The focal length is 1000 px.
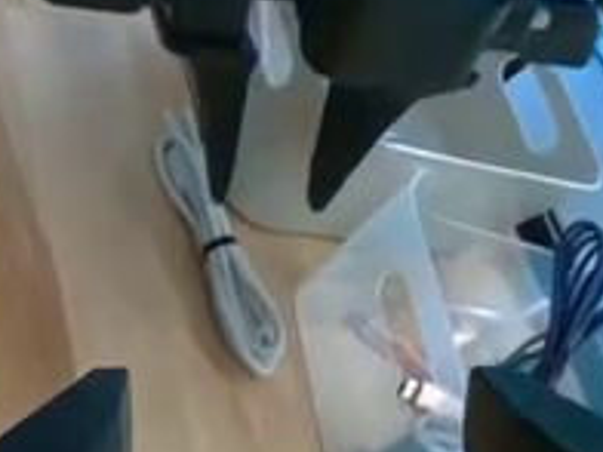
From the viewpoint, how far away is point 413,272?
15.09 inches

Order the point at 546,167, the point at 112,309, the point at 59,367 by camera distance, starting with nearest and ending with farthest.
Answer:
the point at 59,367
the point at 112,309
the point at 546,167

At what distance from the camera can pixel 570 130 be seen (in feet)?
1.772

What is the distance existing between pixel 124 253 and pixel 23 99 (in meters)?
0.074

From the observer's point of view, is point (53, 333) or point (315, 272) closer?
point (53, 333)

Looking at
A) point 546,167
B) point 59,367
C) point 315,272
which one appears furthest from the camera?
point 546,167

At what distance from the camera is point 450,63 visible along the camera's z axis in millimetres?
285

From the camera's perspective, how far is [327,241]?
0.474 metres

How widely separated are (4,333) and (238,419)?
100mm

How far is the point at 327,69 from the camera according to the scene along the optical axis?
0.933 ft

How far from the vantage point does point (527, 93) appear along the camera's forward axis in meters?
0.566

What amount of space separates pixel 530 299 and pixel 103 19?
0.259 metres

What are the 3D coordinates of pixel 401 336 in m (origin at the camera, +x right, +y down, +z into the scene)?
(0.037, 0.042, 0.383)

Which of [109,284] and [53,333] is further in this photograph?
[109,284]

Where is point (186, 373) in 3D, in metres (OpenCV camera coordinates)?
(-0.044, 0.056, 0.378)

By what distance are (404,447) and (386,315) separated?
0.166 ft

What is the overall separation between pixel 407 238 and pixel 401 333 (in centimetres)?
3.6

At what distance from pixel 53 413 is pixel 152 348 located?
286 mm

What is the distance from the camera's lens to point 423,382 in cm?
37.1

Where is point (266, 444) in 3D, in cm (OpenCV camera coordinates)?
(-1.4, 8.5, 38.8)

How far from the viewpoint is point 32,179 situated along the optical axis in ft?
1.228

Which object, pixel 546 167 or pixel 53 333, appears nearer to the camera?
pixel 53 333

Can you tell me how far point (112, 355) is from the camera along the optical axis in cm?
35.8
